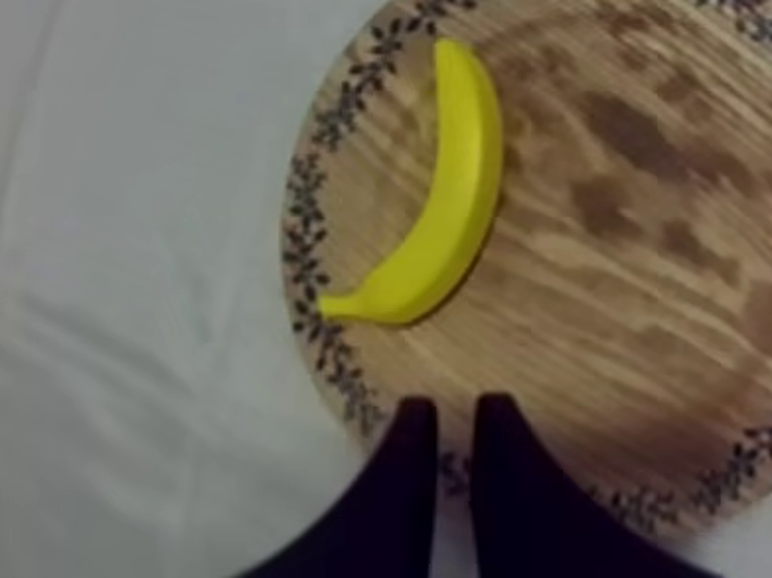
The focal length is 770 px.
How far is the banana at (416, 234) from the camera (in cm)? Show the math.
Actual size: about 15.1 cm
Opposite edges: (377, 321), (489, 77)
Size in the image = sqrt((489 - 377)^2 + (321 - 77)^2) = 268 px
Distance from the camera = focal length * actual size / size in the image = 770 * 15.1 / 268 = 43.4 cm
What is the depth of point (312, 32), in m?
0.487
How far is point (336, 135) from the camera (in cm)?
46.6
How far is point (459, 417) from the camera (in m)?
0.414
